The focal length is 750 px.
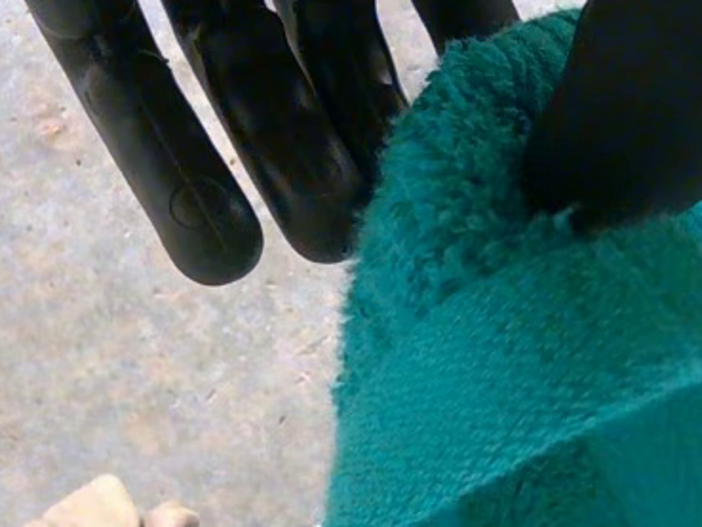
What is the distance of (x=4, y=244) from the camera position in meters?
0.62

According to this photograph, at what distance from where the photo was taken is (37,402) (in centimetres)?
63.2

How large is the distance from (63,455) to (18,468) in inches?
1.41

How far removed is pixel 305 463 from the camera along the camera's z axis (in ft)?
2.21

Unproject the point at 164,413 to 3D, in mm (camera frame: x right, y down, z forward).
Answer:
(-158, 128, 650)

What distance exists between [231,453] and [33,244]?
240mm

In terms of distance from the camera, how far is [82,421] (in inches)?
25.14

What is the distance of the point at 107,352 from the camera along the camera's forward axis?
0.64 m

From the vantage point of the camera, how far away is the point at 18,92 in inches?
24.41

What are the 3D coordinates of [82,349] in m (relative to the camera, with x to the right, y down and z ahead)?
(-0.221, 0.071, 0.636)

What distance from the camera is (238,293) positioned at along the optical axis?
25.92 inches

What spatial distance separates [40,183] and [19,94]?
0.07m

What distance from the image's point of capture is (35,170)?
2.049 feet

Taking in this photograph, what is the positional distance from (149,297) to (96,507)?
0.28 m

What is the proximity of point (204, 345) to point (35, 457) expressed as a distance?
162mm

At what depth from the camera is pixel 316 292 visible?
0.67 m

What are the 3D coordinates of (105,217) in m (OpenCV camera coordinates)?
(-0.201, -0.038, 0.636)

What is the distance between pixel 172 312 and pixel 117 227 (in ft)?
0.28
